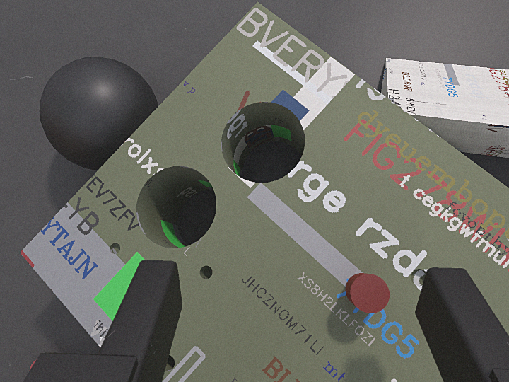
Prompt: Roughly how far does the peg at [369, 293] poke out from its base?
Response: 0.8 inches

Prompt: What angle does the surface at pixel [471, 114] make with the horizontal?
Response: 39°

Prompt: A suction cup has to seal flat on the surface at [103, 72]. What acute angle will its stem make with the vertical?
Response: 36°

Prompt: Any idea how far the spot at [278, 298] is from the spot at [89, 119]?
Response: 5.2 inches

